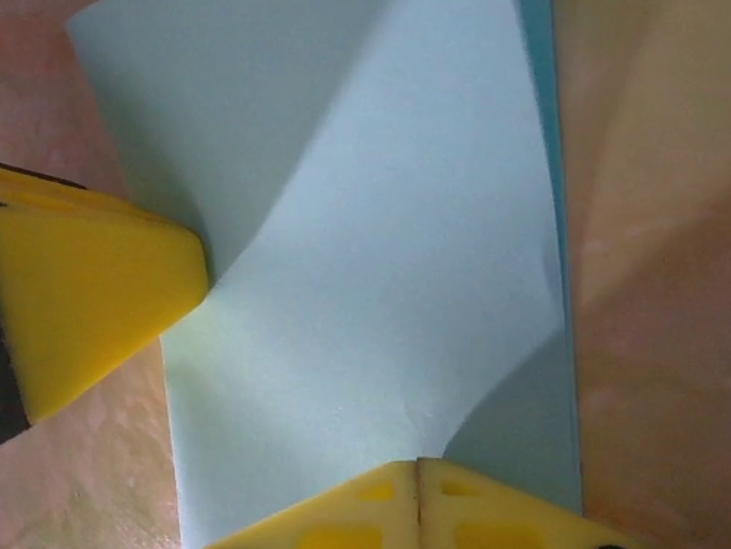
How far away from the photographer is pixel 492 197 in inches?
3.06

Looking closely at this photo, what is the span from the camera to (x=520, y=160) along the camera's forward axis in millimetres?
74

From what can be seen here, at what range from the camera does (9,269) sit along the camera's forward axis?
0.290ft

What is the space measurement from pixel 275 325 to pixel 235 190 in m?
0.027

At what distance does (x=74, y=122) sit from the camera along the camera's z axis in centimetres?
14.7

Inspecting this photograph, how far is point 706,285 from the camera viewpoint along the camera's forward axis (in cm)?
6.3

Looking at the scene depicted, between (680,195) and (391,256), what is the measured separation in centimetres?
4.3

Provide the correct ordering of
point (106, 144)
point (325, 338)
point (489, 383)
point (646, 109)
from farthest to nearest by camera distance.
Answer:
point (106, 144) → point (325, 338) → point (489, 383) → point (646, 109)

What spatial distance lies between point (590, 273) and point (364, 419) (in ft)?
0.161

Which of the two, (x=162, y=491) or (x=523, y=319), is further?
(x=162, y=491)

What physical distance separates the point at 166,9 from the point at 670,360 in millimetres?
111

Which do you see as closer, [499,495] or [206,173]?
[499,495]

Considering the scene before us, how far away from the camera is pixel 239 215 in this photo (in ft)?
0.370

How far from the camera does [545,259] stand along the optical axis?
0.074 metres

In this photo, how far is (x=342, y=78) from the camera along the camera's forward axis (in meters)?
0.091

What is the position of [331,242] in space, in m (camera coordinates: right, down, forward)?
(-0.006, -0.005, 0.099)

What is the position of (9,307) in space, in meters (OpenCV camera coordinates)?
(-0.053, 0.005, 0.089)

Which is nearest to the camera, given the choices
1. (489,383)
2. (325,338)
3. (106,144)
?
(489,383)

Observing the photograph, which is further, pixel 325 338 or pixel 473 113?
pixel 325 338

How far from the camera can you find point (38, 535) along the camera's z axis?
21.9 centimetres

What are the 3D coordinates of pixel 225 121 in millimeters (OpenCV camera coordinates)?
(-27, -29, 110)

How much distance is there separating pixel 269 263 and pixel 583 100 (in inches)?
2.53

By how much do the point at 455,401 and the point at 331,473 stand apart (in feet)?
0.113
